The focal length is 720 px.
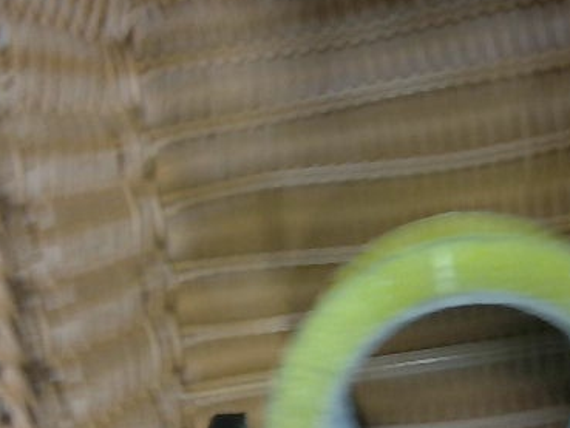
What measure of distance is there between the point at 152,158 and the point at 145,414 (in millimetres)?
85

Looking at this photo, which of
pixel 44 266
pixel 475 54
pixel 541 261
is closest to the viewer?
pixel 541 261

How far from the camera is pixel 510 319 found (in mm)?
236

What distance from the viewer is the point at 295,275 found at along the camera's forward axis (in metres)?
0.246

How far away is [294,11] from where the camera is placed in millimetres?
236

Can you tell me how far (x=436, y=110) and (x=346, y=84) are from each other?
0.102ft

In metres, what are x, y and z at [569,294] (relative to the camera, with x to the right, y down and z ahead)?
(0.076, 0.022, 0.188)

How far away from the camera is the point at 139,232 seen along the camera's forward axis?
9.66 inches

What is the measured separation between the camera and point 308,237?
244 mm

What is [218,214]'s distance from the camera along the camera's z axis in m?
0.247

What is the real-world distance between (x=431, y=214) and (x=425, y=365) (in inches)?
2.05

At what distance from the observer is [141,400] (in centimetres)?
24.2

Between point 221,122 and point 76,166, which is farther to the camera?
point 221,122

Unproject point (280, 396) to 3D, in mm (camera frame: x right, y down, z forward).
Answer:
(-1, 52, 207)

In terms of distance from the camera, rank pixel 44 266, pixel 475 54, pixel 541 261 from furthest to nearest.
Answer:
1. pixel 475 54
2. pixel 44 266
3. pixel 541 261

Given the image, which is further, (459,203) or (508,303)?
(459,203)

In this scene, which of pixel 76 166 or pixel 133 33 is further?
pixel 133 33

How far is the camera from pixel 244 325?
25.0cm

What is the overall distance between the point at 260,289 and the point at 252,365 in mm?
27

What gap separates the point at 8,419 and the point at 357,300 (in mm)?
99

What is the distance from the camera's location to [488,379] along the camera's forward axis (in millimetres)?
240

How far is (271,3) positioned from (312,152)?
0.051m

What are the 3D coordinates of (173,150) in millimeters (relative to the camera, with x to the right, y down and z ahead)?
(-37, -22, 246)
